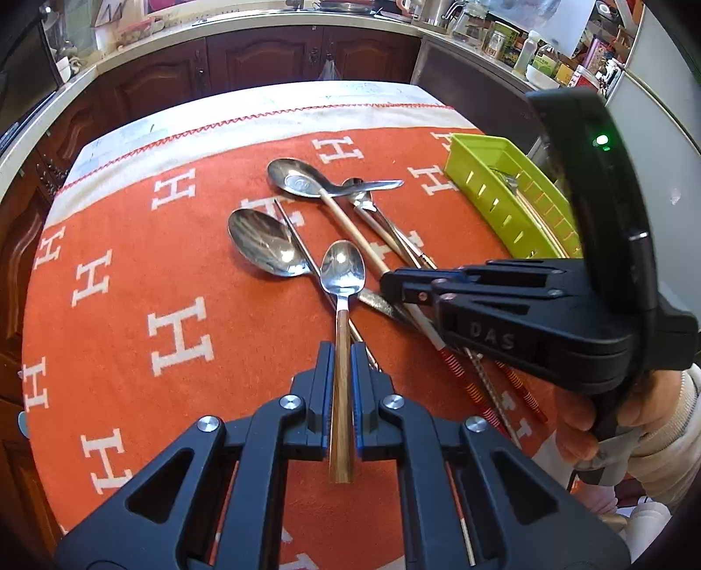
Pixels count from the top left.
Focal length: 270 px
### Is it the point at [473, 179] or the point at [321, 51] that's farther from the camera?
The point at [321, 51].

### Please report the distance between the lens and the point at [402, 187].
Around 251 millimeters.

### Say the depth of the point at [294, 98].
Around 339 millimeters.

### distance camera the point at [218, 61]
Around 545 millimeters.

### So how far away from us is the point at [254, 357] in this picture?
Around 154 millimeters.

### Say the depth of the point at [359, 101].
Around 354 millimeters.

